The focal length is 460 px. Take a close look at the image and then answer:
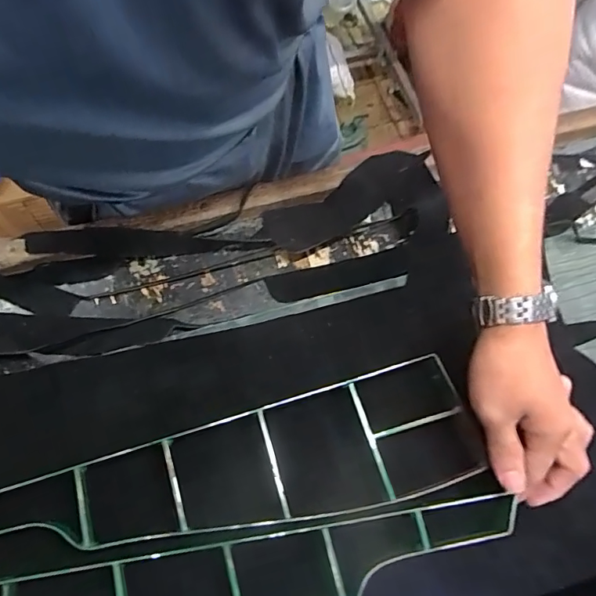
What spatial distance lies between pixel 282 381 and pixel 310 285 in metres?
0.112

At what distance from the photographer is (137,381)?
16.26 inches

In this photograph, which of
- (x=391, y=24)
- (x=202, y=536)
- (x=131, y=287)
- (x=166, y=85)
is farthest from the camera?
(x=391, y=24)

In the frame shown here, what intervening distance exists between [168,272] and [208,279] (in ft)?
0.142

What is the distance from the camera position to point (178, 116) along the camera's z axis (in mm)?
303

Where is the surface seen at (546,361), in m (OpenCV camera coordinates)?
(0.180, 0.050, 0.375)

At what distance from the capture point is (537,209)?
14.00 inches

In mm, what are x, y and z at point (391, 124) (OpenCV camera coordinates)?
(330, -648, 1938)

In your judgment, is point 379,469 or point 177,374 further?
point 177,374

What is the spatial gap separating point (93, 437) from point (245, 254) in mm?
245

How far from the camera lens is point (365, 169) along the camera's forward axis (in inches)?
21.05

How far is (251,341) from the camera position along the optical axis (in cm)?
44.4

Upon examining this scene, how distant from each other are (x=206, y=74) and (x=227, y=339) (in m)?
0.236

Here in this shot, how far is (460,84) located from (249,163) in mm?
203

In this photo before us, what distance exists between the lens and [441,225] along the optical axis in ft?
1.776

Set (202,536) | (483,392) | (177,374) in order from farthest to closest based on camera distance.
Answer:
(177,374) > (483,392) > (202,536)

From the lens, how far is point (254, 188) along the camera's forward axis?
19.97 inches

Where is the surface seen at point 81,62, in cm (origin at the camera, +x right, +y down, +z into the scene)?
(-10.4, -11.1, 21.9)

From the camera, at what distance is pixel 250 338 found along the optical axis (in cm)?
44.4

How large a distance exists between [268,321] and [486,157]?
0.220m

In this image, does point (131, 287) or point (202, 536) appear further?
point (131, 287)

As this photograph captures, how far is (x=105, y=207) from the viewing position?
454 millimetres

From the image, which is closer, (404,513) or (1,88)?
(1,88)
